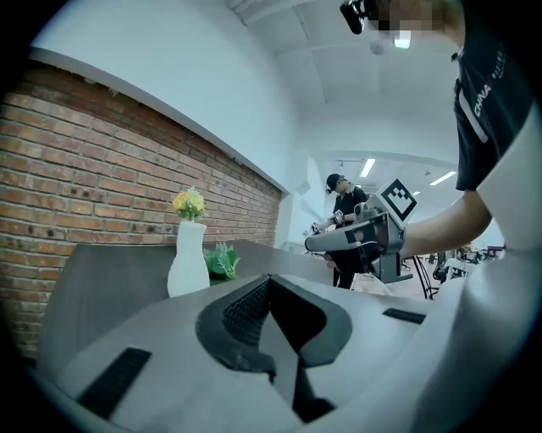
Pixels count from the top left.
Depth estimate for point (231, 161), please.

961 millimetres.

Depth estimate for point (158, 169), please.

517 millimetres.

Depth estimate for point (290, 183), please.

1801 millimetres.

Depth estimate for point (216, 175), please.

857 millimetres.

